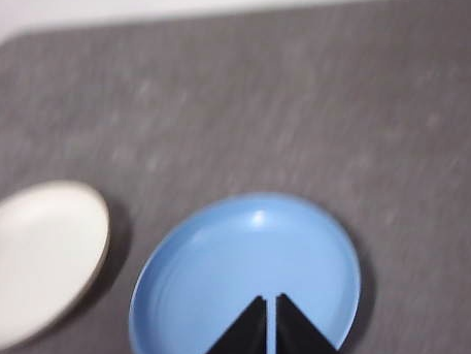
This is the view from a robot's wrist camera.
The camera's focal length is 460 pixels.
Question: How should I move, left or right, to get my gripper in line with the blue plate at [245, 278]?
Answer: left

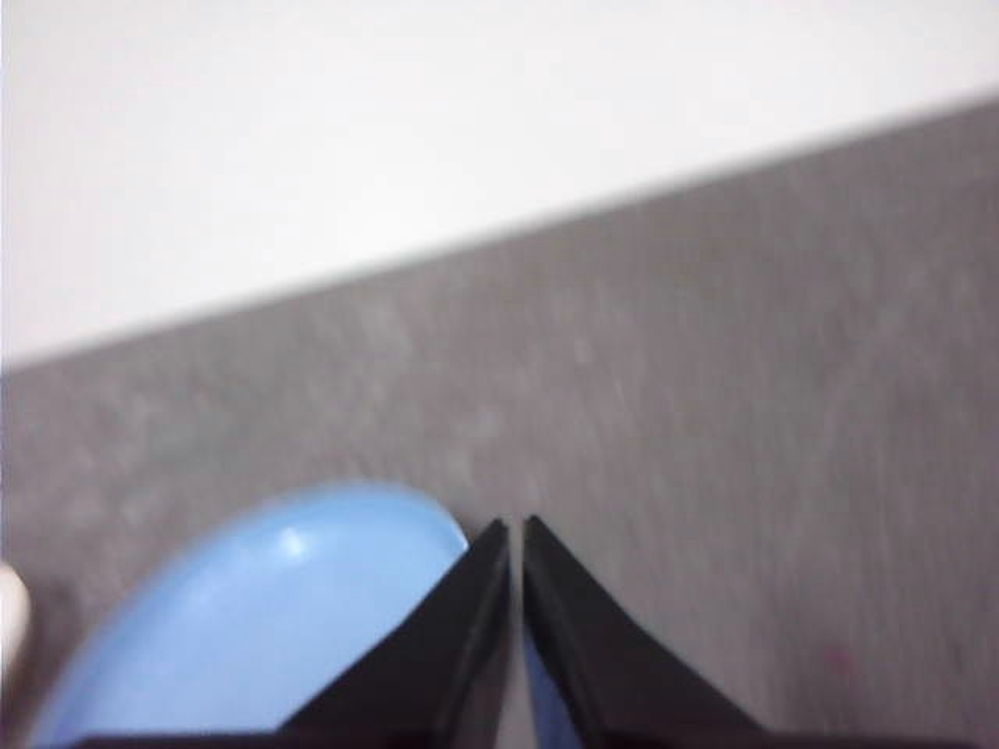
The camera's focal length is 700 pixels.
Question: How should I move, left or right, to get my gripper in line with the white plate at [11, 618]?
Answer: left

